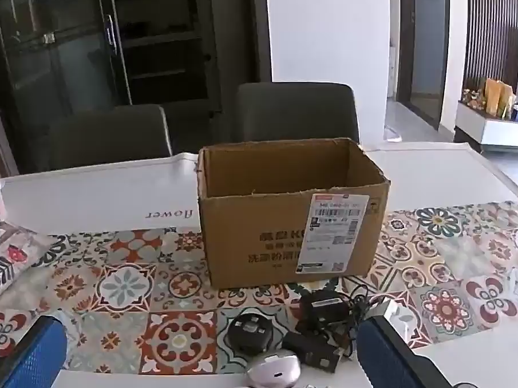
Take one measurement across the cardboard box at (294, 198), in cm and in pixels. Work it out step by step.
Real span ~ 20.9 cm
Edge pixels: (289, 140), (302, 281)
Apparent span = sqrt((302 - 289)**2 + (281 - 140)**2) = 142 px
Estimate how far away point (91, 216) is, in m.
0.683
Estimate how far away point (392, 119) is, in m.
2.967
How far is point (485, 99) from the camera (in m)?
1.987
